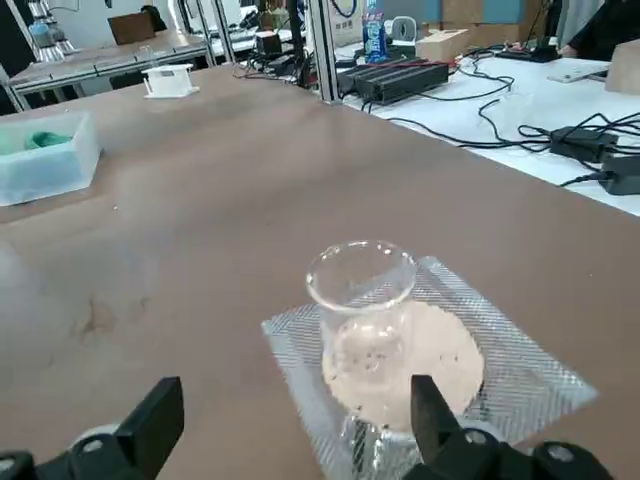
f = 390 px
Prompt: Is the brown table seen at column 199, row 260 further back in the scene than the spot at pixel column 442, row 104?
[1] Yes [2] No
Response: [2]

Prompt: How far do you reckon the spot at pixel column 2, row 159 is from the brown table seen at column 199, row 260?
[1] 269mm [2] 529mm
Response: [2]

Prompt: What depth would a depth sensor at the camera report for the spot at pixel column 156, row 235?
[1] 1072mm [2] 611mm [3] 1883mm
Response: [2]

